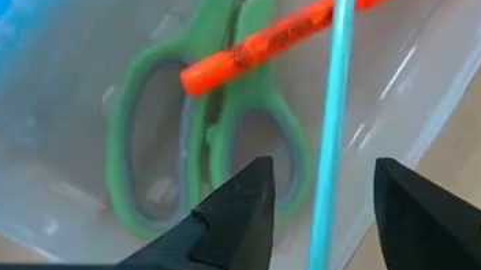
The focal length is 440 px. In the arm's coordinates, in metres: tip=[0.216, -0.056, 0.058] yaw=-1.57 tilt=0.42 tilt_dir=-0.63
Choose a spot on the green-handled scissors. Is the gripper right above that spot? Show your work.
Green-handled scissors: at (235, 11)
Going straight down, the gripper lands at: (270, 147)
Offset right in the image ≈ -0.015 m
Offset up in the image ≈ 0.053 m
Image right, in the arm's axes = (cos(yaw), sin(yaw)) = (cos(-1.57), sin(-1.57)) = (0.001, -1.000)
Image up, in the arm's axes = (-sin(yaw), cos(yaw)) = (1.000, 0.001)
Move = offset right · image right + offset up · image up = -0.015 · (0.001, -1.000) + 0.053 · (1.000, 0.001) = (0.053, 0.015) m
New position = tip + move = (0.216, -0.056) + (0.053, 0.015) = (0.269, -0.041) m
Length of the move = √(0.053² + 0.015²) = 0.055 m
Lined up (within 0.02 m)? 0.055 ≥ 0.02, so no
